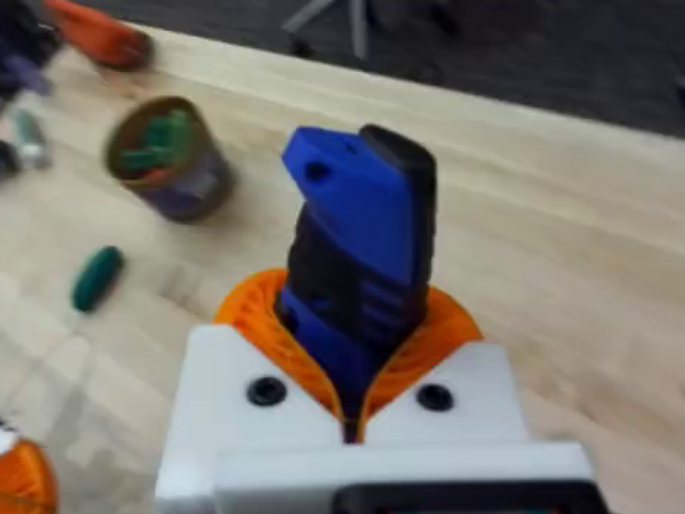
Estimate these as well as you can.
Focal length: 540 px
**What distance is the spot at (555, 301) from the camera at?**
roughly 53 centimetres

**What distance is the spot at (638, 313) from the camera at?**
roughly 50 centimetres

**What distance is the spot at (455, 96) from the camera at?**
roughly 69 centimetres

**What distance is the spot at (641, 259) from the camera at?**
roughly 52 centimetres

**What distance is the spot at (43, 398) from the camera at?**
roughly 63 centimetres

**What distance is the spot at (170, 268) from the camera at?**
roughly 67 centimetres

